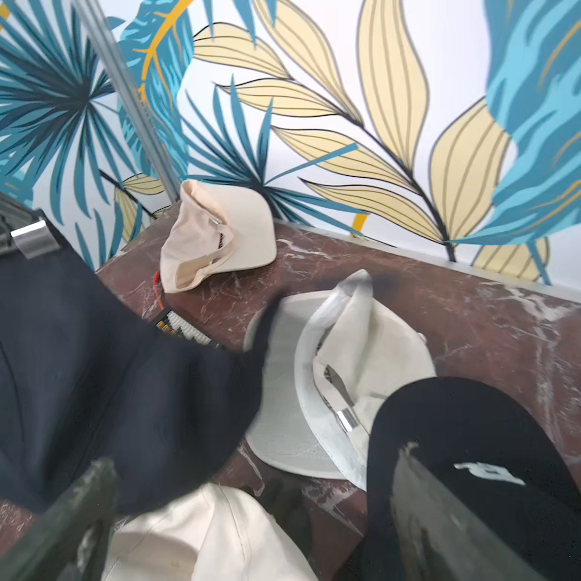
The up/down offset of the silver buckle near column 32, row 242 from the tool axis, in the tool frame, is 2.5cm up.
Looking down the gripper's axis, the fingertips are behind the silver buckle near column 32, row 242 by 11.4cm.
The left/right gap between the gripper fingers and the silver buckle near column 32, row 242 measures 12.8cm to the left.
